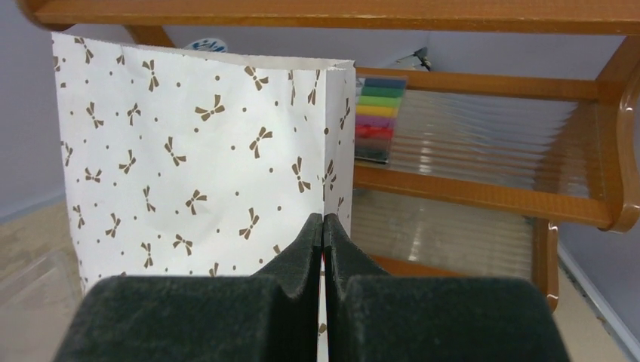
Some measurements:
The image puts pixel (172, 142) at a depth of 7.5 inches.
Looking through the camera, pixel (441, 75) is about 13.1 inches away.
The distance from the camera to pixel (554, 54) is 12.0 inches.
